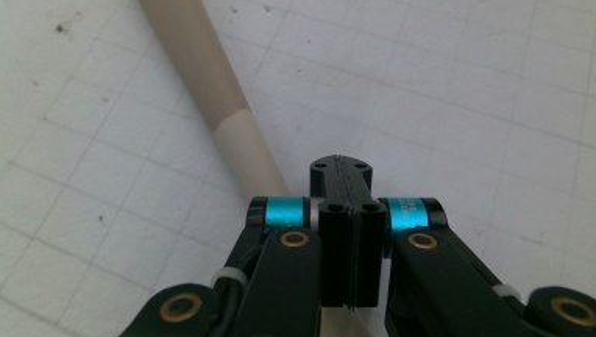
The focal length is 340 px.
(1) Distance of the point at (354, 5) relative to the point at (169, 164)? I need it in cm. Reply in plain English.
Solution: Straight-line distance, the point at (169, 164) to the point at (354, 5): 9.9 centimeters.
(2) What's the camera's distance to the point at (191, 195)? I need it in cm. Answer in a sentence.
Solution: In this image, the depth of the point at (191, 195) is roughly 12.0 centimeters.
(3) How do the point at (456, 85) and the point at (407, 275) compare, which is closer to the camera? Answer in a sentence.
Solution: Of the point at (456, 85) and the point at (407, 275), the camera is closer to the point at (407, 275).
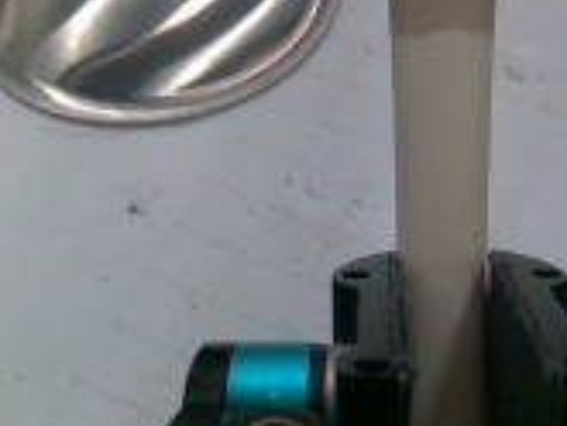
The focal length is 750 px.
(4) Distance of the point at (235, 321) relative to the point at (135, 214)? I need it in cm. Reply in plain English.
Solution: Straight-line distance, the point at (135, 214) to the point at (235, 321): 5.4 centimeters.
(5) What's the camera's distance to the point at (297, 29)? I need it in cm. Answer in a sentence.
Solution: In this image, the depth of the point at (297, 29) is roughly 29.6 centimeters.
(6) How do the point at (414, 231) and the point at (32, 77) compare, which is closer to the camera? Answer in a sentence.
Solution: Of the point at (414, 231) and the point at (32, 77), the camera is closer to the point at (414, 231).
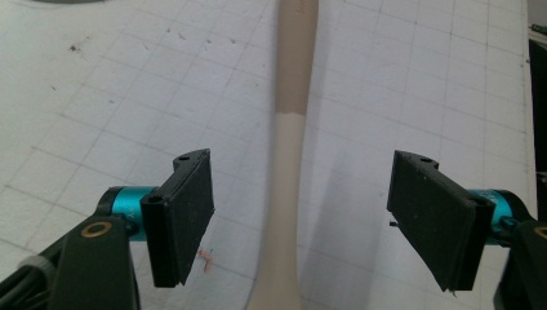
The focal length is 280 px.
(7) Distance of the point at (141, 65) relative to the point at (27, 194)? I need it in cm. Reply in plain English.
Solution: Straight-line distance, the point at (27, 194) to the point at (141, 65): 8.3 centimeters.
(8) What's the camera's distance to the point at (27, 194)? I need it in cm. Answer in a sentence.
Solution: In this image, the depth of the point at (27, 194) is roughly 12.6 centimeters.
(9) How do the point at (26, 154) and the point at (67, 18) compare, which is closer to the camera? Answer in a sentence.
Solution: Of the point at (26, 154) and the point at (67, 18), the camera is closer to the point at (26, 154).
